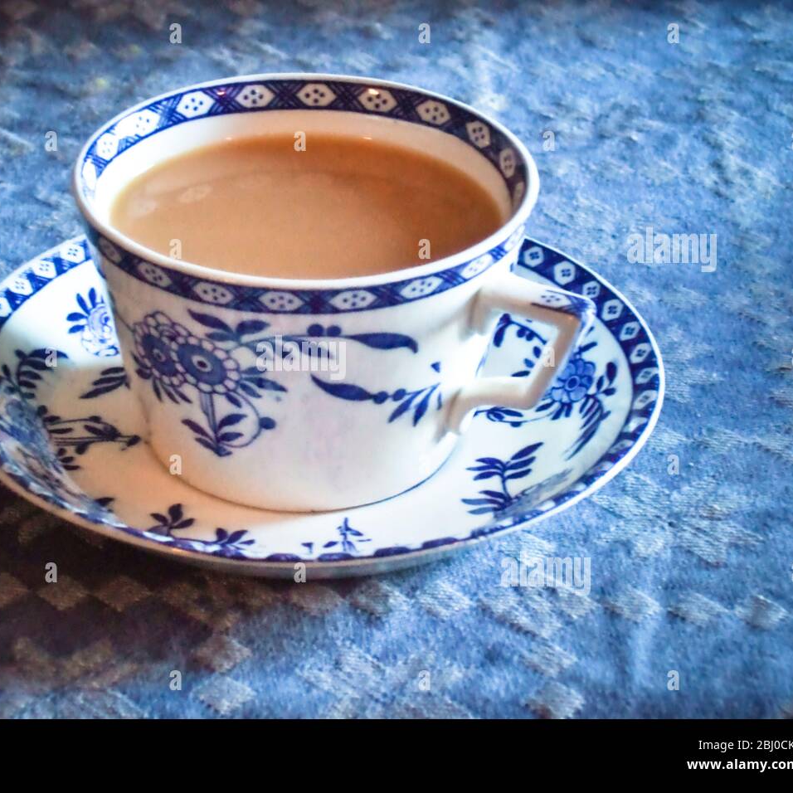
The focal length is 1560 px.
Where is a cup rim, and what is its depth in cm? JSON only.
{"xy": [310, 283], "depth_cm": 27.5}
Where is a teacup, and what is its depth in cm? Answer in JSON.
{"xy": [314, 338], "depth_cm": 28.3}
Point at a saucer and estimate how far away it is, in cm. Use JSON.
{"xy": [124, 490], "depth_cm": 31.9}
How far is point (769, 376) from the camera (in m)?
0.36
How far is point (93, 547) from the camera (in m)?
0.31
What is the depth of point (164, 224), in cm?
32.1
